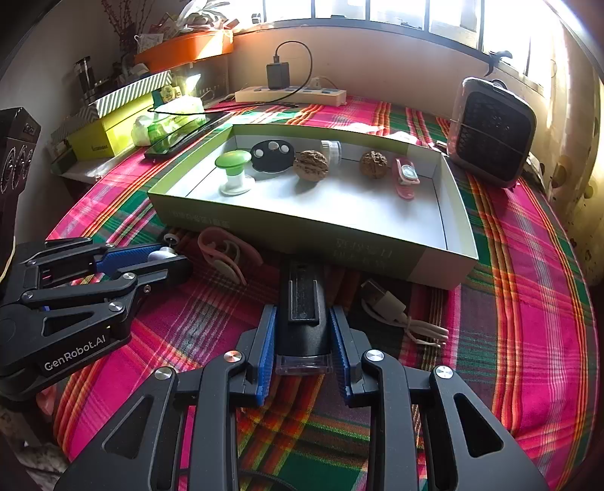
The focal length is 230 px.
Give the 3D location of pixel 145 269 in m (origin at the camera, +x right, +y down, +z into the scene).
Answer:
(-0.088, 0.009, 0.111)

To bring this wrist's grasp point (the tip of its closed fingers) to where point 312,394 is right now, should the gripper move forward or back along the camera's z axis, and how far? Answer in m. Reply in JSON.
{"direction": "back", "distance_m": 0.027}

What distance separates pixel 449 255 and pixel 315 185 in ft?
0.443

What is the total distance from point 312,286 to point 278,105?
1.434 feet

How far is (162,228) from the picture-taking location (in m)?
0.184

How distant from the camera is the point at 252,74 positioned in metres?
0.511

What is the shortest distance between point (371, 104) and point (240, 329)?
0.519 meters

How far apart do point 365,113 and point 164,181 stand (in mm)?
382

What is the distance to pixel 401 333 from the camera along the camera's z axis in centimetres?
12.1

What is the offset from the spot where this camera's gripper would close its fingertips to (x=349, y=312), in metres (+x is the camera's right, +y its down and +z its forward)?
(0.028, -0.002, 0.002)

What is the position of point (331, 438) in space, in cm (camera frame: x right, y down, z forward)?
(1.5, 9.0, 8.6)

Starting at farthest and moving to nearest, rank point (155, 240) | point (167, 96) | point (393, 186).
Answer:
point (167, 96)
point (393, 186)
point (155, 240)

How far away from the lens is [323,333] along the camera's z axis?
0.340 ft

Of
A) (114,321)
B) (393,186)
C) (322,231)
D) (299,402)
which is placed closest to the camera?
(114,321)

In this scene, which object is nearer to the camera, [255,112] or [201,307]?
[201,307]

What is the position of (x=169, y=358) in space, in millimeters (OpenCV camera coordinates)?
(-78, 63, 112)

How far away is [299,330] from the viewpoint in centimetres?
10.3

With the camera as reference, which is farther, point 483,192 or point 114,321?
point 483,192

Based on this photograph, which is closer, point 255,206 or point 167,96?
point 255,206

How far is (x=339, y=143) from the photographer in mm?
209

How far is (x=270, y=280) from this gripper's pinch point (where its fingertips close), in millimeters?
33

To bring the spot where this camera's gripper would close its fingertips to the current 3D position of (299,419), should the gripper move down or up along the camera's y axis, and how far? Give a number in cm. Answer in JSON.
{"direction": "down", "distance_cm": 4.5}

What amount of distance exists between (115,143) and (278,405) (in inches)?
20.68

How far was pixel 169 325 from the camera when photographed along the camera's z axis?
12.6cm

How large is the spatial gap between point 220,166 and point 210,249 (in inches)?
3.21

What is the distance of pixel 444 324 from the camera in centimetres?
12.2

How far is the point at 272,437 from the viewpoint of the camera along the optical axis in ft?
0.285
